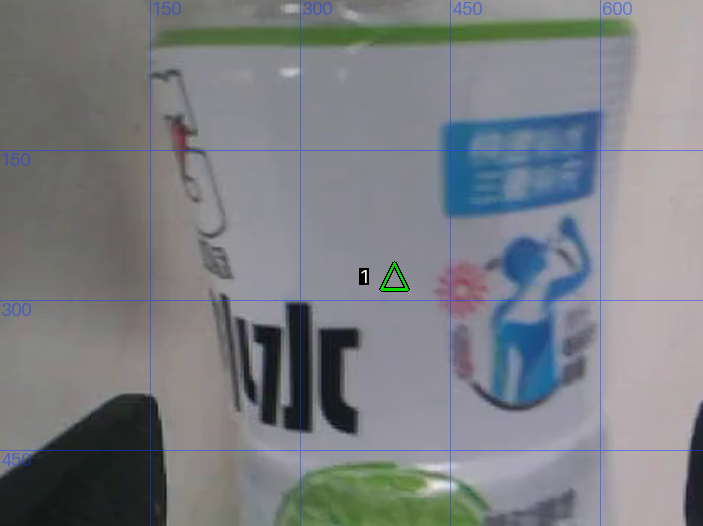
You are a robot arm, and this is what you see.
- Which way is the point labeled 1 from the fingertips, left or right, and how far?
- left 0.5cm
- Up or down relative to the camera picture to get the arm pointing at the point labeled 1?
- up
